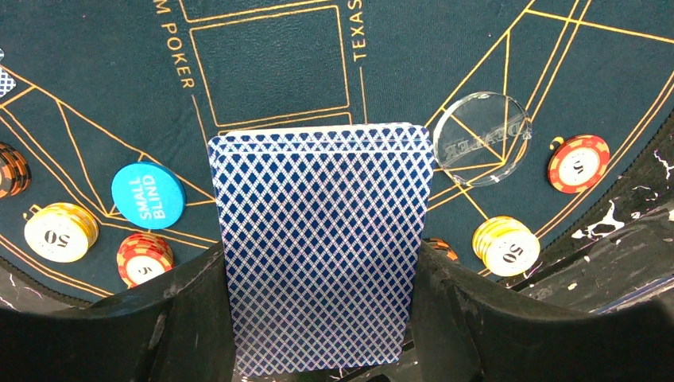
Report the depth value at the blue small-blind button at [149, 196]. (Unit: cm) 23.8 centimetres.
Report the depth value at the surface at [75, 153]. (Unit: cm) 23.0 centimetres.
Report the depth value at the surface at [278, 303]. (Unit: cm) 11.3 centimetres.
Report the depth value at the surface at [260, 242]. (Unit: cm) 10.4 centimetres.
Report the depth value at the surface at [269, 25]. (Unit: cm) 20.1 centimetres.
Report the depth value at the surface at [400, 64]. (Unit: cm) 21.3 centimetres.
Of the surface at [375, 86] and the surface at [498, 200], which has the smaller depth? The surface at [375, 86] sits closer.
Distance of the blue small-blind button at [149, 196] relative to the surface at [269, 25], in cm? About 14.1 centimetres.
